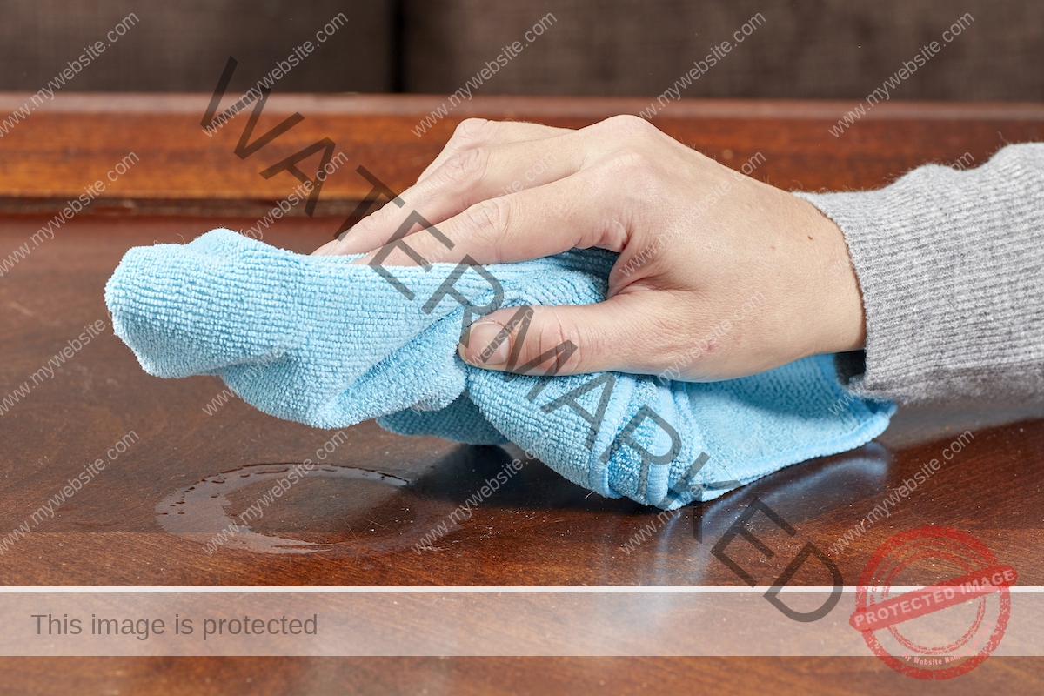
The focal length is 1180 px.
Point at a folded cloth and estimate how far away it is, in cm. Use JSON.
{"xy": [424, 380], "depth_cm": 42.9}
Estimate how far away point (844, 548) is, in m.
0.415
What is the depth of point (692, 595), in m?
0.385
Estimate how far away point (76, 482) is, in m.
0.451
